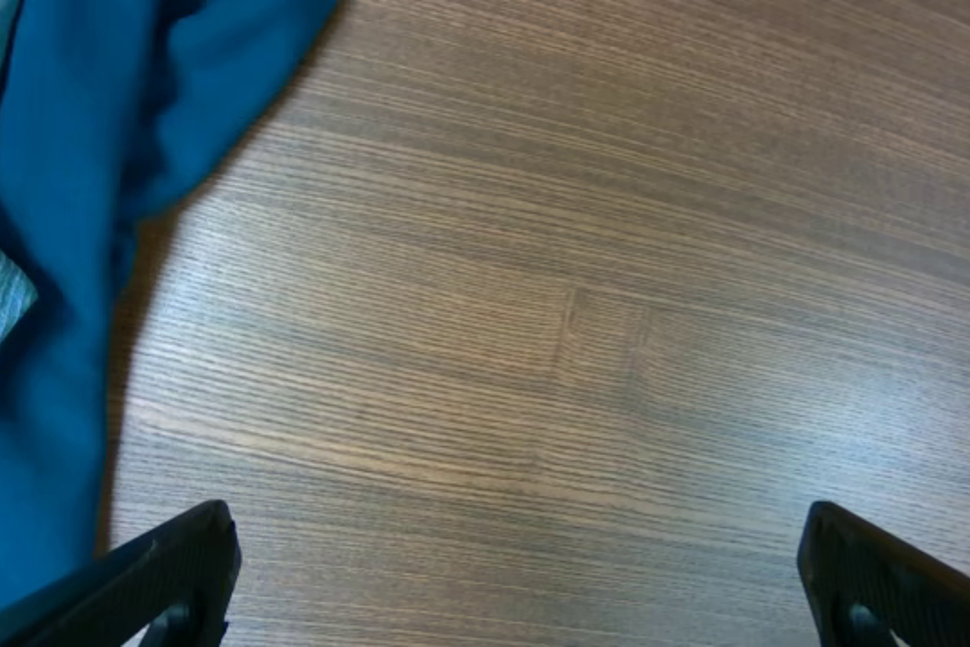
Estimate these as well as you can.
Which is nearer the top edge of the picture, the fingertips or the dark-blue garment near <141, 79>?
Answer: the dark-blue garment near <141, 79>
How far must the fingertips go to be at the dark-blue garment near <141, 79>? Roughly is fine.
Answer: about 8 in
